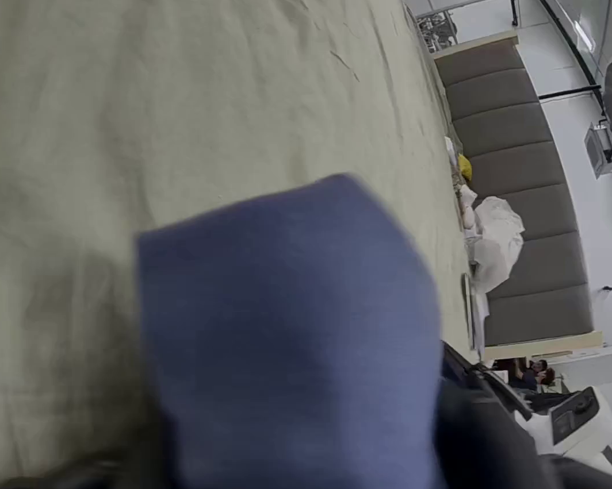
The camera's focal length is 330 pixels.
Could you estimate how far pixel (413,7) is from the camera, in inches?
Looks like 88.5 inches.
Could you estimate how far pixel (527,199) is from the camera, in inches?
Looks like 33.8 inches.
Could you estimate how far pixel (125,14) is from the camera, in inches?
Looks like 3.1 inches.
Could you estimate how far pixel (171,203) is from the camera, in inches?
Looks like 3.7 inches.
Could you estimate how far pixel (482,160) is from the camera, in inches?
Looks like 37.6 inches.
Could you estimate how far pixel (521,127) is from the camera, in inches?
Looks like 34.9 inches.
